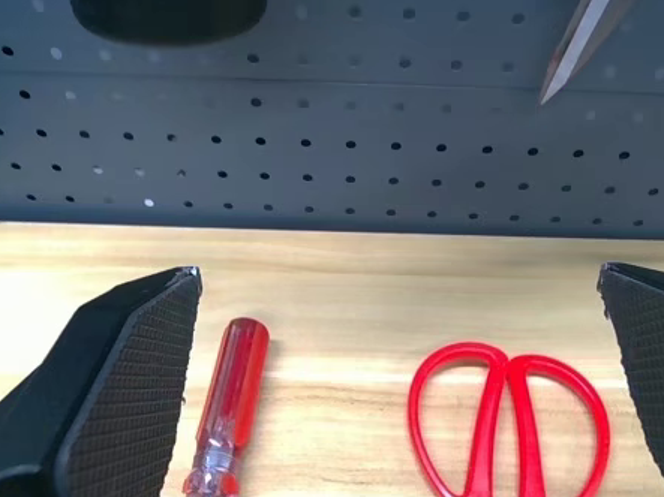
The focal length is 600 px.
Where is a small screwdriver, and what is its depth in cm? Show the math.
Location: (210, 485)
Edge pixels: (196, 447), (241, 459)
Size in pixels = √((241 − 196)² + (459 − 447)²) = 47 px
True size ≈ 1.9 cm
Depth = focal length × true size / size in pixels = 600 × 1.9 / 47 = 24.3 cm
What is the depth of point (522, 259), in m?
0.334
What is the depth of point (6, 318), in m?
0.302
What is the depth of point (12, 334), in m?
0.295
